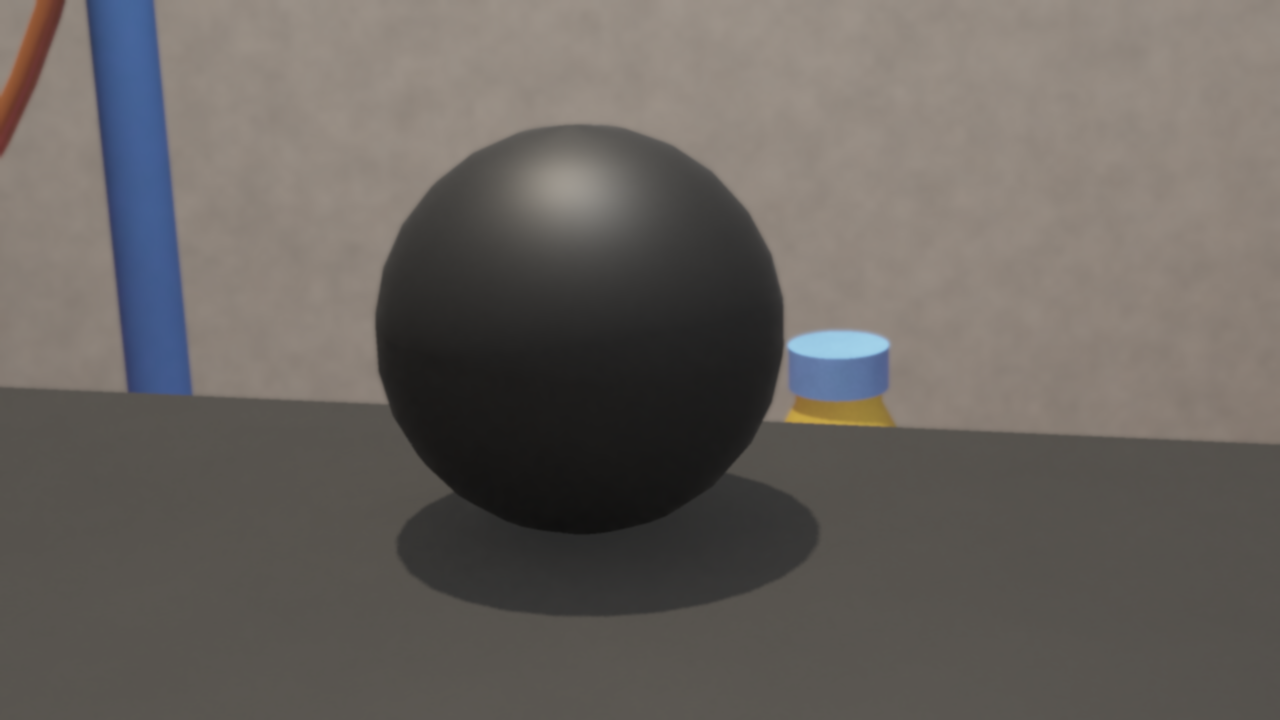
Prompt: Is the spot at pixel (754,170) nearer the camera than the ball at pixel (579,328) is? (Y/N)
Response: N

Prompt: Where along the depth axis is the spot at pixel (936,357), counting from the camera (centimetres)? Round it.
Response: 316cm

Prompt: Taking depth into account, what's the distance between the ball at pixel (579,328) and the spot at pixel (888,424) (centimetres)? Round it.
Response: 32cm

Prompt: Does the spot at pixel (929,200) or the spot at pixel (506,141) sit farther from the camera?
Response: the spot at pixel (929,200)

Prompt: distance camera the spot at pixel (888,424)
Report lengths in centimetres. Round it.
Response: 62cm

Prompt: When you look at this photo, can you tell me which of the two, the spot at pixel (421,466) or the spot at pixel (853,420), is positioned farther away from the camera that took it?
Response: the spot at pixel (853,420)

